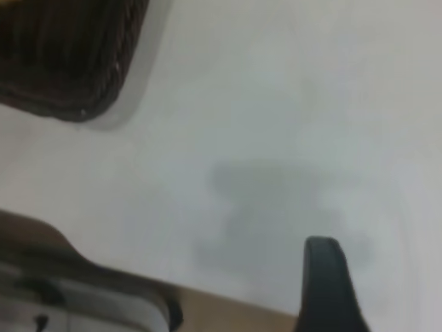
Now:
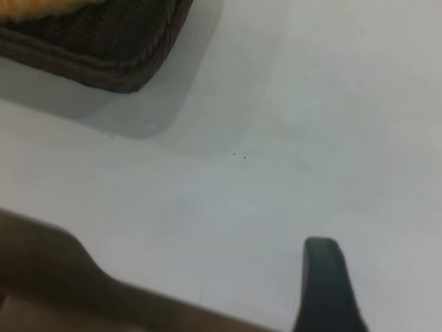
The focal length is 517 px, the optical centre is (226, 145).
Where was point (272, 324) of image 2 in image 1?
[231, 292]
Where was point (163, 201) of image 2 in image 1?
[131, 191]
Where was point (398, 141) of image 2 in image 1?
[350, 121]
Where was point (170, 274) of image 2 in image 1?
[142, 256]
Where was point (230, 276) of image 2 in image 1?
[194, 255]
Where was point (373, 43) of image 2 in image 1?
[335, 13]
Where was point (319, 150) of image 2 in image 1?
[276, 134]
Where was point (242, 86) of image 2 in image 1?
[202, 69]
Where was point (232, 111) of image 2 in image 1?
[193, 97]
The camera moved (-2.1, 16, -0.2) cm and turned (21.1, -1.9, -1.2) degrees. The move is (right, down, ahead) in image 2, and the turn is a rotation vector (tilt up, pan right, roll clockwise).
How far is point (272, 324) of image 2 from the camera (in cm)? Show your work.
In image 1: (231, 292)
Lens distortion: small
Without the rotation = (231, 292) rotated by (-21.1, 1.9, 1.2) degrees = (245, 535)
Shift in y = 535 - 324 = 211 px
Pixels from centre = 535 - 145 = 390 px
Depth = (focal length * move down - pixels from centre * move ahead) / shift = (517 * 16 - 390 * (-0.2)) / 211 = (8272 - (-78)) / 211 = 8350 / 211 = 39.6 cm
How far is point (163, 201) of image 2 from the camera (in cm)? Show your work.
In image 1: (131, 191)
Lens distortion: small
Without the rotation = (131, 191) rotated by (-21.1, 1.9, 1.2) degrees = (136, 396)
Shift in y = 396 - 201 = 195 px
Pixels from centre = 396 - 145 = 251 px
Depth = (focal length * move down - pixels from centre * move ahead) / shift = (517 * 16 - 251 * (-0.2)) / 195 = (8272 - (-50.2)) / 195 = 8322.2 / 195 = 42.7 cm
